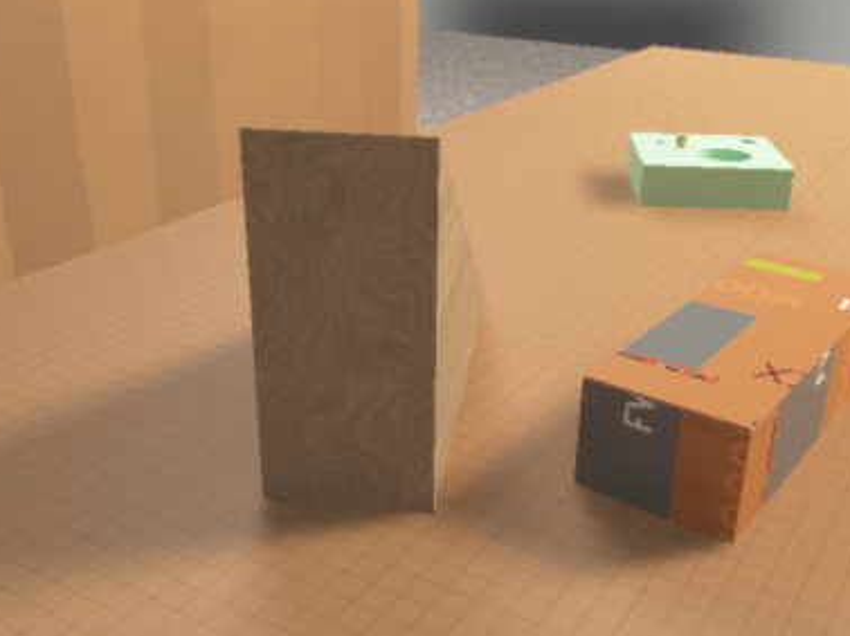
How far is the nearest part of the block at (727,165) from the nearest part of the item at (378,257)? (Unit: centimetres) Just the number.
16.7
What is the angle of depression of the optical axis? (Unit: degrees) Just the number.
24
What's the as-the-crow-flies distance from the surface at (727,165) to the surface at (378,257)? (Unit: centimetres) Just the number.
36.0
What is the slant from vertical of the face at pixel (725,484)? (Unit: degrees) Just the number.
0
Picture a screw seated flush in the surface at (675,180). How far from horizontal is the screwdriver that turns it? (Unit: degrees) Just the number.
0
